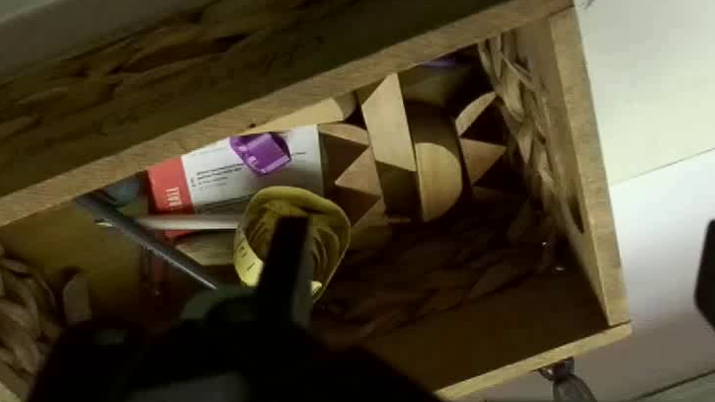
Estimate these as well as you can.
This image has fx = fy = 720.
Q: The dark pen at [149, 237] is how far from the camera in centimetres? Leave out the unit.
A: 37.4
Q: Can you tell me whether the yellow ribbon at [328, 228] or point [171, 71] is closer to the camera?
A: point [171, 71]
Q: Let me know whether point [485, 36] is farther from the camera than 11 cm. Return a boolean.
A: true
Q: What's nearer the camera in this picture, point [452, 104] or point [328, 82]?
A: point [328, 82]
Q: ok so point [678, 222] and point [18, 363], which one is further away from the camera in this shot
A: point [678, 222]
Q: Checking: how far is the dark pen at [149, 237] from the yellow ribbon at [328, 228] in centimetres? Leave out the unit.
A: 9.3
